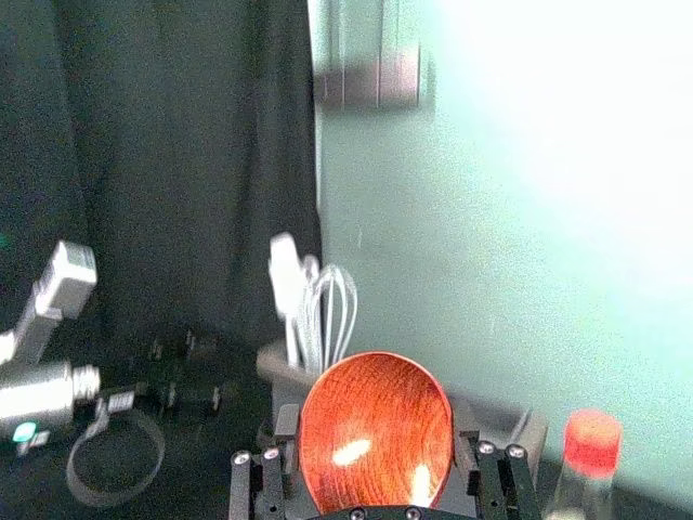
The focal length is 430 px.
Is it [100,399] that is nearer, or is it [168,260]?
[100,399]

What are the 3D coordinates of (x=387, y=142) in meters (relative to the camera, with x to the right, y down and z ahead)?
(0.089, -0.255, 0.917)

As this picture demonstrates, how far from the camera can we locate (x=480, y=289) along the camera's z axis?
0.846 m

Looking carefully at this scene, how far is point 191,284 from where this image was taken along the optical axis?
92.0 cm

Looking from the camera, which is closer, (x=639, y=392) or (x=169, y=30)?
(x=639, y=392)

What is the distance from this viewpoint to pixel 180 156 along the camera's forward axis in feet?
2.785

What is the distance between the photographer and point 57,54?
67.1cm

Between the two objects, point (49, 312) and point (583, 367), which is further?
point (583, 367)

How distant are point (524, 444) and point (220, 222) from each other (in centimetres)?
79.5

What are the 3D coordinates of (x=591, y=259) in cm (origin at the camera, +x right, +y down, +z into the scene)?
(42.0, -0.3, 72.3)

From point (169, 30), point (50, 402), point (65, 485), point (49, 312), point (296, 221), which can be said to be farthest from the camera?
point (296, 221)

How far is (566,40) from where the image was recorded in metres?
0.691

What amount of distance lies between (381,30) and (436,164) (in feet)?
0.994

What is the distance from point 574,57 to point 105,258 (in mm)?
894

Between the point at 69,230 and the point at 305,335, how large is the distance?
0.573 m

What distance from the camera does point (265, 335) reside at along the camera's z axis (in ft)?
3.476

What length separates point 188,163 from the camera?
2.828 feet

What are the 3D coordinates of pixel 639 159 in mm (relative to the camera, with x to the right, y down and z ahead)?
(461, -159, 663)

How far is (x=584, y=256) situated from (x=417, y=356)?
40.3cm

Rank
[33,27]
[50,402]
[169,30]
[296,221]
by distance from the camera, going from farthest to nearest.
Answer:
[296,221], [169,30], [33,27], [50,402]

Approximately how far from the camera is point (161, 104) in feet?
2.648

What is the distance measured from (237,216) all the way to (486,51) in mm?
600

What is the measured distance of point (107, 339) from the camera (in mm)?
826
